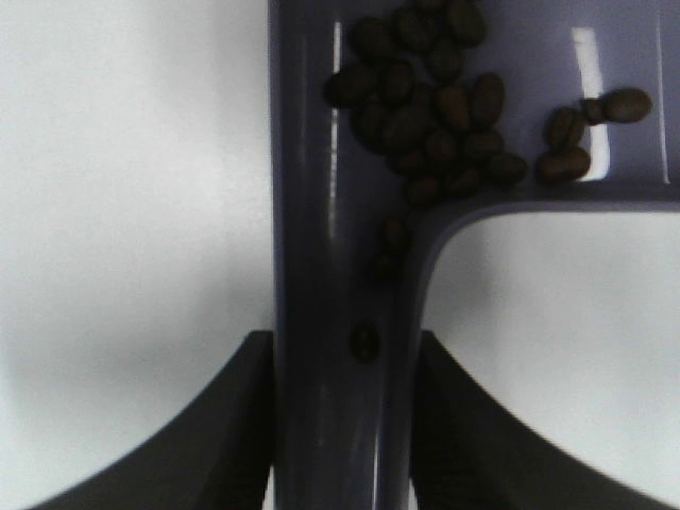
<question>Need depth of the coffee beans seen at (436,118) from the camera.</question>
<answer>112 mm</answer>
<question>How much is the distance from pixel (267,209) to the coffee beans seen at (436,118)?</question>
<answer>42 mm</answer>
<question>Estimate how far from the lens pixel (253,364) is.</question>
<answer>99 mm</answer>
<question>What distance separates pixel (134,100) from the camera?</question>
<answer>115 mm</answer>
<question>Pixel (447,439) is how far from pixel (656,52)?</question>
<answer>93 mm</answer>
